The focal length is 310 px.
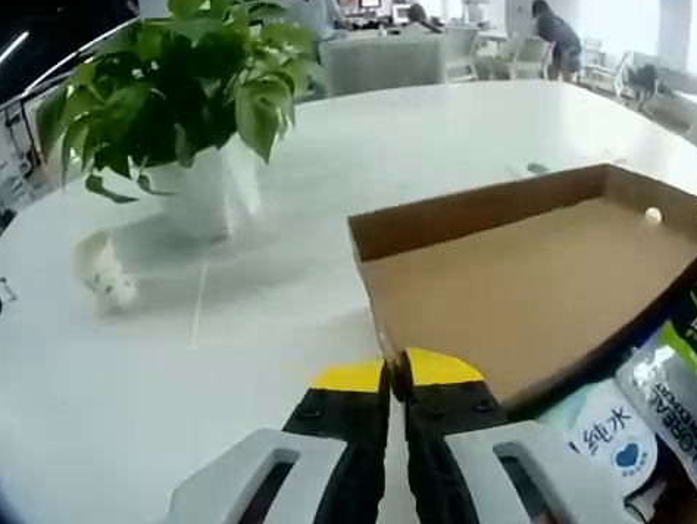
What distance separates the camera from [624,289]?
14.9 centimetres

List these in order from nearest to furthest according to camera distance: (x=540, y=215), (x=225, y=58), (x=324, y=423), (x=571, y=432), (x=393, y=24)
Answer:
(x=324, y=423) → (x=571, y=432) → (x=540, y=215) → (x=225, y=58) → (x=393, y=24)

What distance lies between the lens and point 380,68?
87.2 centimetres

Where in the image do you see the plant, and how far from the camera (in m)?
(191, 83), 0.235 m

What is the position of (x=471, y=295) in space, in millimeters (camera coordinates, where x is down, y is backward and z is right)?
(22, -183, 75)

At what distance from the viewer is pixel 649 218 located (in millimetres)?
195

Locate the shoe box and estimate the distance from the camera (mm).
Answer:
(552, 273), 181 mm

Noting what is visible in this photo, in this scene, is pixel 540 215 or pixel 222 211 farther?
pixel 222 211

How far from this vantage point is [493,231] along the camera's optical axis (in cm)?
22.9

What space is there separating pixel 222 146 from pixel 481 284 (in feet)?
0.948

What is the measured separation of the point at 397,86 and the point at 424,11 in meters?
2.317

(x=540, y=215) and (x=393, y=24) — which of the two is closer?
(x=540, y=215)

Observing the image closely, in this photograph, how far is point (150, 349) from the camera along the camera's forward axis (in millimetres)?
276

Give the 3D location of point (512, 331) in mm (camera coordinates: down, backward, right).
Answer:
(42, -154, 89)

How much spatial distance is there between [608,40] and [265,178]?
5.223 m

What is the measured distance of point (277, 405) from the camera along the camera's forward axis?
8.96 inches

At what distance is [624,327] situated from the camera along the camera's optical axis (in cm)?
12.4

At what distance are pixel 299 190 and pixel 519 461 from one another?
0.442 m

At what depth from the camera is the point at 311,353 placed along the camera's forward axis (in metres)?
0.259
